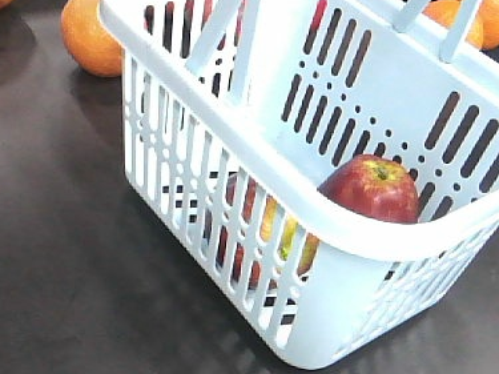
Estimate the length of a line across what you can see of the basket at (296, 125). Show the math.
True span ≈ 24.7 cm
Endpoints: (150, 206), (467, 31)
Span in pixels = sqrt((467 - 150)^2 + (206 - 31)^2) = 362 px
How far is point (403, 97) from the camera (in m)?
0.483
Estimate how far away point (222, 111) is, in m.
0.349
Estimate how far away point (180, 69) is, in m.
0.371
